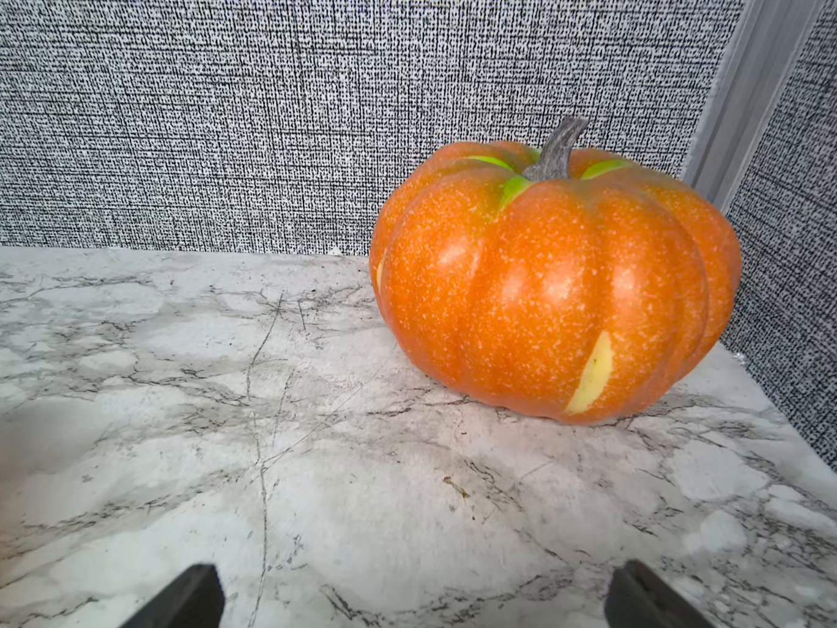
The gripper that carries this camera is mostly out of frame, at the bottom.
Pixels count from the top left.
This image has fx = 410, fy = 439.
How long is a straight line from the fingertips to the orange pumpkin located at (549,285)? Roughly 14.0 centimetres
